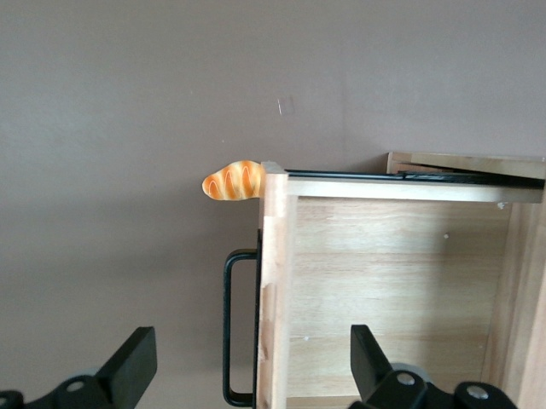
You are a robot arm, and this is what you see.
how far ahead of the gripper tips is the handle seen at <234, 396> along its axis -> 6.0 inches
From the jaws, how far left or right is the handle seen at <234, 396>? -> Left by 1.2 inches
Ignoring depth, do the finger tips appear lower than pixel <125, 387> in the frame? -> No
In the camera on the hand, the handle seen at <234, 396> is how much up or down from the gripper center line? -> Down by 6.7 inches
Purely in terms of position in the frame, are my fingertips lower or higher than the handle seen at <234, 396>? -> Higher
